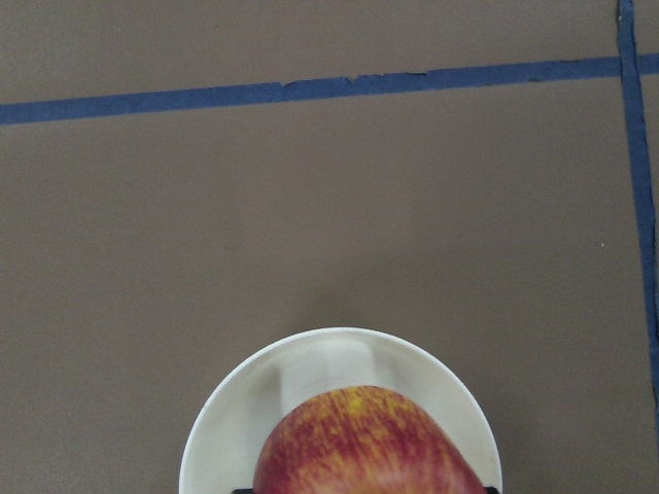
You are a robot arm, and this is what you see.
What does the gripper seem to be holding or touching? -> The gripper seems to be holding the apple, with its dark tips just visible on either side of it.
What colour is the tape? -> The tape is blue.
How far is it from the apple at (367,444) over to the surface at (32,352)? -> 6.8 inches.
How far away from the viewer does the apple at (367,444) sit? -> 6.2 inches.
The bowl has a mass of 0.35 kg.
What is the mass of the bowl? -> The bowl has a mass of 0.35 kg.
Check: the surface at (519,432) nearer than 5 inches to camera? (Y/N) -> N.
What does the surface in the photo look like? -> It is a flat, plain brown surface with strips of tape on it.
Distance, the surface at (538,429) to the bowl at (232,418)? -> 5.7 inches.
